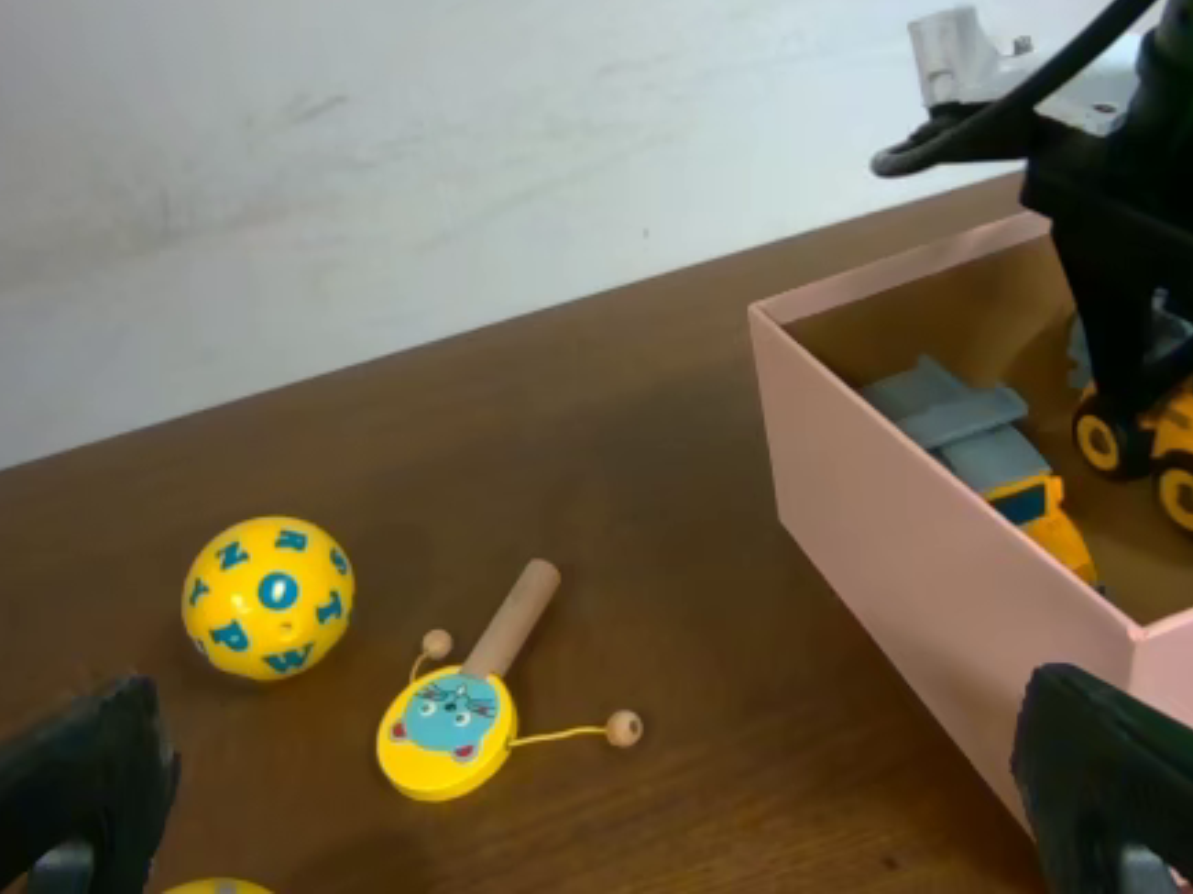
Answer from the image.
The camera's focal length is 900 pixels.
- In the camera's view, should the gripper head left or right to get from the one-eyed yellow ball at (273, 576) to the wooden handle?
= right
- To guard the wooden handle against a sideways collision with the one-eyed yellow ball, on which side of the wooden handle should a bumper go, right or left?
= left
